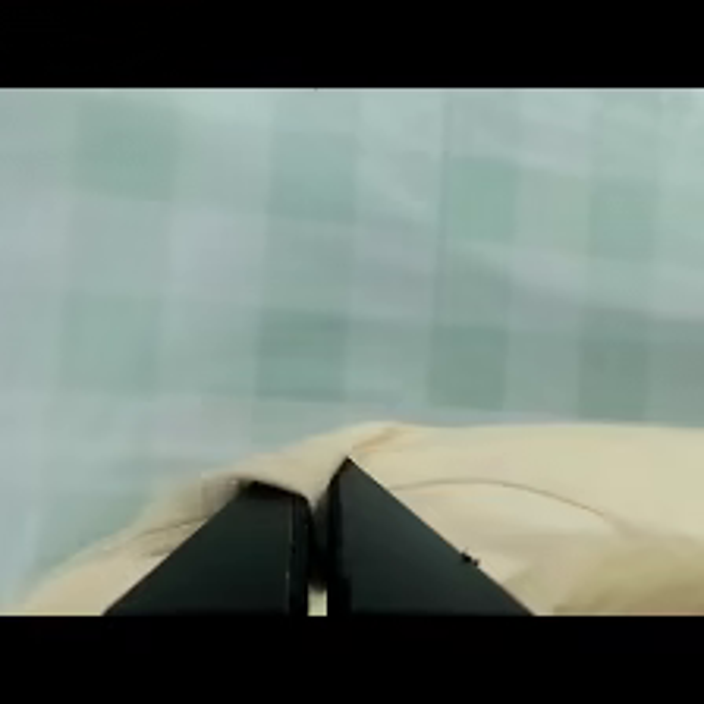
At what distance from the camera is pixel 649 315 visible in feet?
1.196

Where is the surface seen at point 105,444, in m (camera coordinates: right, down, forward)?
(-0.087, 0.032, 0.296)

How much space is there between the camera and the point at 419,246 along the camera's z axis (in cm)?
33.5

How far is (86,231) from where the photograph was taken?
298 mm

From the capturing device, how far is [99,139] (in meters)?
0.301

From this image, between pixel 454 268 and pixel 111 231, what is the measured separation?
0.148 metres

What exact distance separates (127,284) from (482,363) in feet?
0.517

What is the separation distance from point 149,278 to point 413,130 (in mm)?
135

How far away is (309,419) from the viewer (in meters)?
0.318

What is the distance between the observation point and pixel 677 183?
1.223ft

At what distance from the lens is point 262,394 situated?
31.3cm

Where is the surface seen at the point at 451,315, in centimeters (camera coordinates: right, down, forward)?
(5.5, -2.2, 33.7)

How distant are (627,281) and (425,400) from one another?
119mm

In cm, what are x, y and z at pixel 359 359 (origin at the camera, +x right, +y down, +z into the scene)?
(1.4, -0.2, 32.5)

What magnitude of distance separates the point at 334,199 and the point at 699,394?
20.4 centimetres

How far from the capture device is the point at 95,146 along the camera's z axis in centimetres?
30.0

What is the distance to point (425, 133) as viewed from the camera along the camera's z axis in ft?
1.111

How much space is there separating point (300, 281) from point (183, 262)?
49 mm
